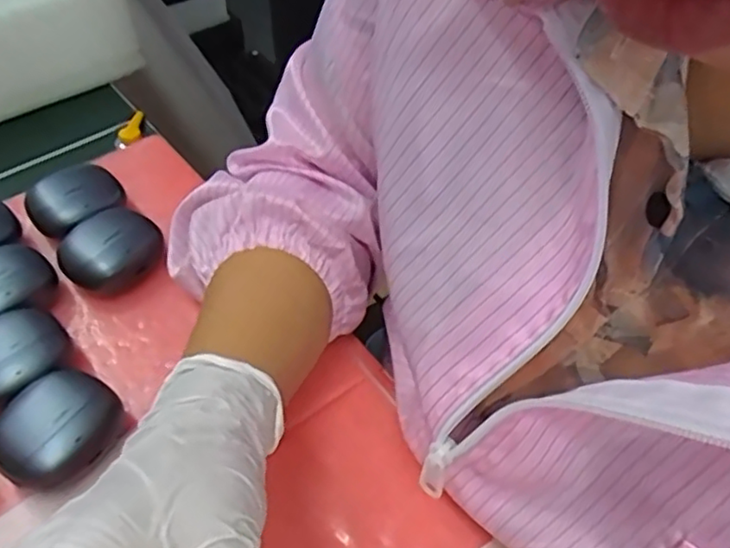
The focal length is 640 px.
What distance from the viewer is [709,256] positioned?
0.686ft

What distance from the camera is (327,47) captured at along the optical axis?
0.321 meters

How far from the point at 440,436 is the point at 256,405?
7.2cm

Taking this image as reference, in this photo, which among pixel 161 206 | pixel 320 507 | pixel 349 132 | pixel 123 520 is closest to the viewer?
pixel 123 520

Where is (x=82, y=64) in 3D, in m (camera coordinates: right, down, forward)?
(-0.224, -0.167, 0.513)

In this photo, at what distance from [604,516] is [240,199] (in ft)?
0.716

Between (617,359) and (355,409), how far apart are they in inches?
5.82

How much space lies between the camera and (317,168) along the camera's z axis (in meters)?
0.353

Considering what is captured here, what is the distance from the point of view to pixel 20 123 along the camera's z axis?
0.512m

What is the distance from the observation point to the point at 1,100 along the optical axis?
19.59 inches

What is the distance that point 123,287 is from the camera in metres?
0.380

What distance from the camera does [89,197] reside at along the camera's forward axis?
1.331ft

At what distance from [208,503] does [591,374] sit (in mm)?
142

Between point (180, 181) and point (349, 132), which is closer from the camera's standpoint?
point (349, 132)

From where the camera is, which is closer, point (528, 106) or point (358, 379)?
point (528, 106)

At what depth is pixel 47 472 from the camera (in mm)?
294

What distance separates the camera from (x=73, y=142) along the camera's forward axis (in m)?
0.498

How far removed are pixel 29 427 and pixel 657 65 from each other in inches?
11.67

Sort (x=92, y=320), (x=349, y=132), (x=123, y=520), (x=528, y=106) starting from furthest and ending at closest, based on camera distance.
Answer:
(x=92, y=320) > (x=349, y=132) > (x=528, y=106) > (x=123, y=520)

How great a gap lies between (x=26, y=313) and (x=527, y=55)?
0.922 ft

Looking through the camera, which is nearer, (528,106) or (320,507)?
(528,106)

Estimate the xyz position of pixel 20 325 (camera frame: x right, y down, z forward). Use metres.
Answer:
(-0.179, 0.027, 0.335)

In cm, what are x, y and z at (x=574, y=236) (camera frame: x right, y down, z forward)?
(7.3, -1.3, 22.3)
